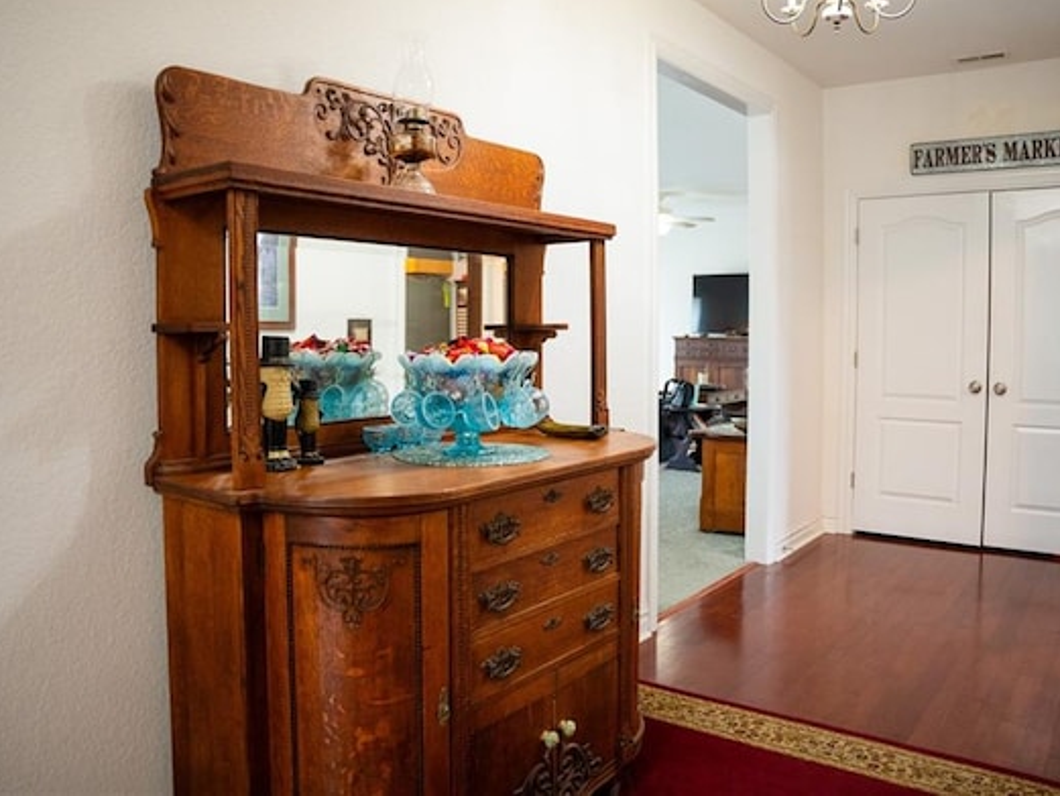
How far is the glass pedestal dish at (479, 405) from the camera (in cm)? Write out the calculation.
Edges: (393, 407), (542, 407)
Actual size: about 34.6 cm
Size in the image = 542 - 393 = 149 px
Focal length: about 890 px
Depth = focal length * actual size / size in the image = 890 * 34.6 / 149 = 206.7 cm
